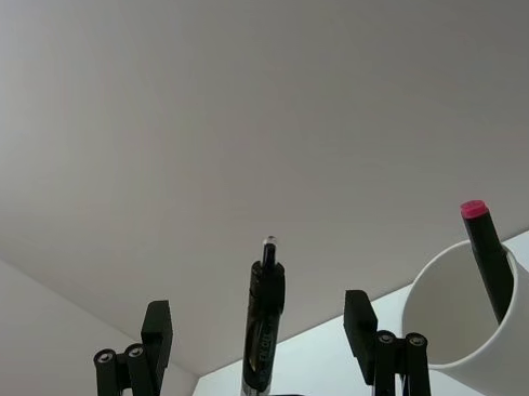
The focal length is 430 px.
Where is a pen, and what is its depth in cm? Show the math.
Position in the image: (263, 324)
Endpoints: (246, 316), (279, 319)
Size in the image = sqrt((279 - 246)^2 + (319 - 316)^2) = 33 px
Actual size ≈ 1.2 cm
Distance = focal length * actual size / size in the image = 430 * 1.2 / 33 = 15.6 cm
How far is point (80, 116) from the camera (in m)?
0.477
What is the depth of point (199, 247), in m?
0.584
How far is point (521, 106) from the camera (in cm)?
31.5
